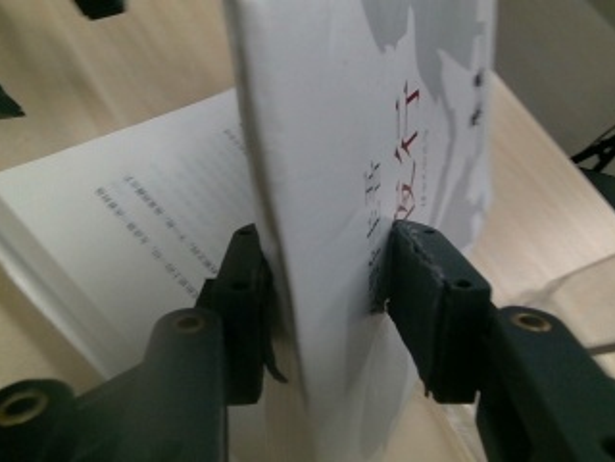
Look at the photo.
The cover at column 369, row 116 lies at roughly 9.1cm from the camera.
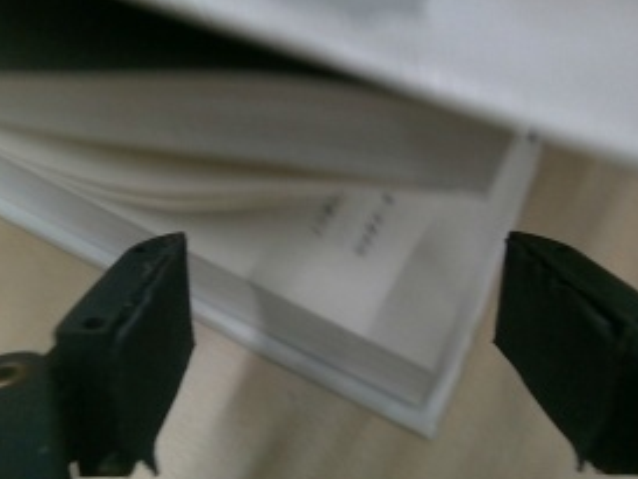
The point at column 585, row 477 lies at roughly 12.8cm from the camera.
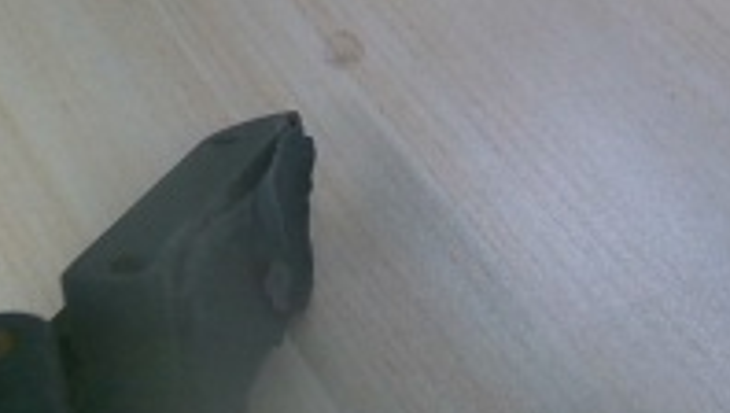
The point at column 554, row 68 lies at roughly 11.2cm from the camera.
